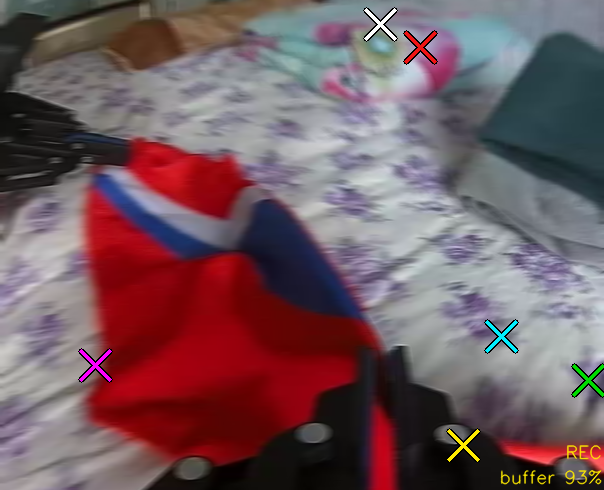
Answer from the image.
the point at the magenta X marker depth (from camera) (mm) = 225
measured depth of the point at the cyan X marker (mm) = 228
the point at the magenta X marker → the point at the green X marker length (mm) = 327
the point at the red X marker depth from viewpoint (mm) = 496
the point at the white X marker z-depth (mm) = 521
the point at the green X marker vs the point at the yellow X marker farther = point at the green X marker
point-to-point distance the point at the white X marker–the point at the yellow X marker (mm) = 597
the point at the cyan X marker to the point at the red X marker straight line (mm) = 444
